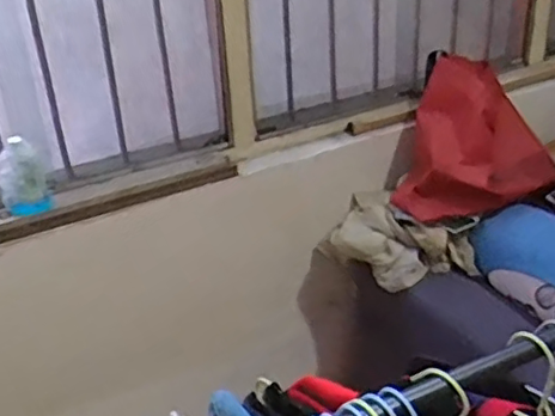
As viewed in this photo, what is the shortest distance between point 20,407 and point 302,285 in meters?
0.68

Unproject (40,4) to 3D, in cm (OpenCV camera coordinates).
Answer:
(-41.6, -35.7, 123.6)

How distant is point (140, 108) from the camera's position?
1.43 m

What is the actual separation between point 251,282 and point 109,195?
423 millimetres

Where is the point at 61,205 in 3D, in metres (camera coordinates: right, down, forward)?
(-0.425, -0.006, 1.391)

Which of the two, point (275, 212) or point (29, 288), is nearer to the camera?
point (29, 288)

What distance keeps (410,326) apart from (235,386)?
1.514 ft

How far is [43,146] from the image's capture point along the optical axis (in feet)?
4.50

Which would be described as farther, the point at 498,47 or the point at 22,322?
the point at 498,47

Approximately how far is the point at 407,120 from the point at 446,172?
29.0 centimetres

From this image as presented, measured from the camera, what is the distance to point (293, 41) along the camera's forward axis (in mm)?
1566

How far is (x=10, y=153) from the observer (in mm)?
1256

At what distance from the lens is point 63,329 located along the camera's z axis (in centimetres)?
149.2

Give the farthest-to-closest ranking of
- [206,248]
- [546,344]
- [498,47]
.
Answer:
[498,47]
[206,248]
[546,344]

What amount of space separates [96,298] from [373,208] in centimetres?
64.2

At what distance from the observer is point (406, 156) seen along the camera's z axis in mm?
1701

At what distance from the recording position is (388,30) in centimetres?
164.7

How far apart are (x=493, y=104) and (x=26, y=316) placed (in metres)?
1.11

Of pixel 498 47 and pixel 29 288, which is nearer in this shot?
pixel 29 288

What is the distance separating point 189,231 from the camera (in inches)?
61.23

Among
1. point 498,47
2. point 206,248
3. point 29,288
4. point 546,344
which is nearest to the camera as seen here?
point 546,344

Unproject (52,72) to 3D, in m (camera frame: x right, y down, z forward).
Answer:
(-0.422, -0.254, 1.322)

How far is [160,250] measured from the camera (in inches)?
60.59
